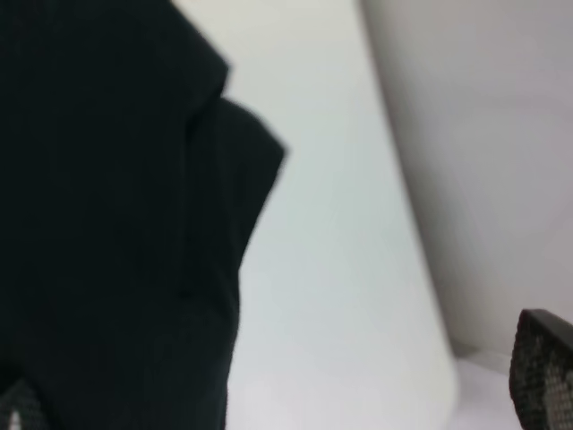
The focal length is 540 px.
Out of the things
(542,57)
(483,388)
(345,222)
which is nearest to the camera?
(542,57)

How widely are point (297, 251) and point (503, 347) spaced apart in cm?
21.0

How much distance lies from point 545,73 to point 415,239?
0.172 metres

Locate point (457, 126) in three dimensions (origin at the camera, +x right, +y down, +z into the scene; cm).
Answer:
(10.6, -5.6, 34.4)

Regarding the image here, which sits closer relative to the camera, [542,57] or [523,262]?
[542,57]

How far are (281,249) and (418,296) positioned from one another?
0.523ft

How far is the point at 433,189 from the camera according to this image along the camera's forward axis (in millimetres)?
388

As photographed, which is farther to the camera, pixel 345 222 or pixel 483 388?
pixel 483 388

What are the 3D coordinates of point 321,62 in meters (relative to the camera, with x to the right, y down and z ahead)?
(0.021, -0.095, 0.338)

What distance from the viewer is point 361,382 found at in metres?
0.412

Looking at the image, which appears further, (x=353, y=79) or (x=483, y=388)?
(x=483, y=388)

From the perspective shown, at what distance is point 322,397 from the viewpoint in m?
0.385

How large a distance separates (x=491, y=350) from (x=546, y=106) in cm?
23.3

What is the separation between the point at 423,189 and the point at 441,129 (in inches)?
2.21

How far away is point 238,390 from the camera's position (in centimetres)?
33.4

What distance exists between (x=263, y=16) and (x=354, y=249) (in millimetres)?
168

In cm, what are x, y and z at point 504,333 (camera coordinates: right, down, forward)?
(17.0, 9.3, 43.3)

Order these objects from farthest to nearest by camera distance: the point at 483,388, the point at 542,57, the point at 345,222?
the point at 483,388, the point at 345,222, the point at 542,57

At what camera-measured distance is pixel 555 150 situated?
12.48 inches

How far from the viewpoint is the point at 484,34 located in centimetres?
29.8

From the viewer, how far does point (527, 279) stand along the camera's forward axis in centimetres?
38.6

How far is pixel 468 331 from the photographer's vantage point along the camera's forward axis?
46.1 centimetres

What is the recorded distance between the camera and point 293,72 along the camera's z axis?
32.4cm
